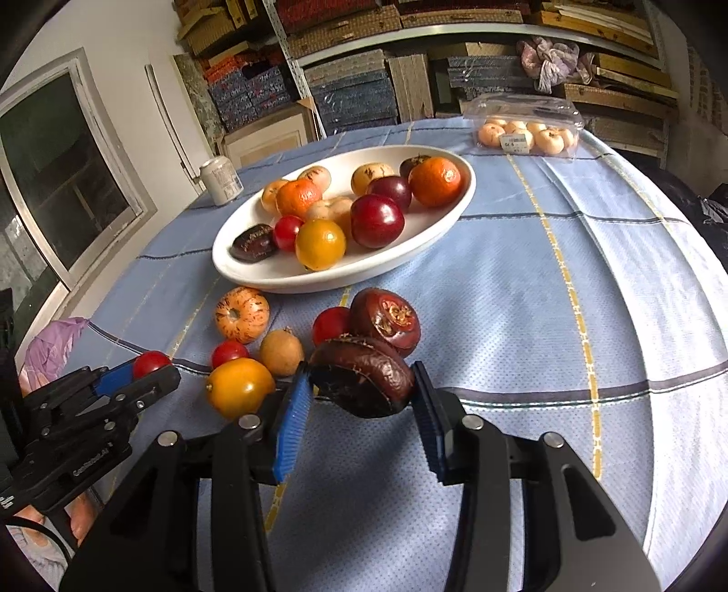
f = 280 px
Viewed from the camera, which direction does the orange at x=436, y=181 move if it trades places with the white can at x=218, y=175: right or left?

left

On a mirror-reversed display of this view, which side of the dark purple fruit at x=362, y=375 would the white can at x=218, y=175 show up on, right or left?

right

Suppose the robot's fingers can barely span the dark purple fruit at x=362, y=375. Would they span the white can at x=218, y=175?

no

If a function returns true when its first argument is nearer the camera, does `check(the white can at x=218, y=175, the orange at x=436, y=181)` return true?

no

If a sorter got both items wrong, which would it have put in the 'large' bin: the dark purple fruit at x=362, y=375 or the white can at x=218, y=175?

the dark purple fruit

